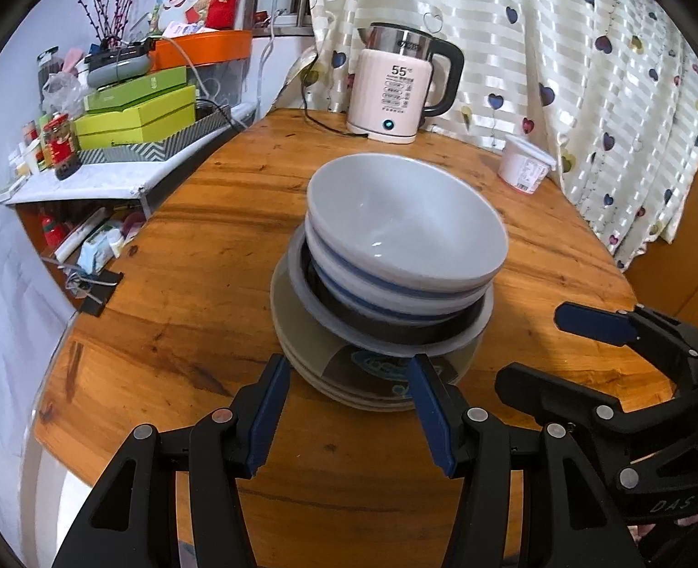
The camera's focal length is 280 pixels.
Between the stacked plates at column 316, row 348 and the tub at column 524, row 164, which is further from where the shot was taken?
The tub
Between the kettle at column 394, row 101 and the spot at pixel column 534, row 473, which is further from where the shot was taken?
The kettle at column 394, row 101
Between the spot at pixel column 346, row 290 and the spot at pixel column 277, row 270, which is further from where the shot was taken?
The spot at pixel column 277, row 270
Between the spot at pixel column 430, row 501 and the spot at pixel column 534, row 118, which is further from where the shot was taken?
The spot at pixel column 534, row 118
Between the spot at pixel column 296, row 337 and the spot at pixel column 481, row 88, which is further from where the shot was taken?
The spot at pixel column 481, row 88
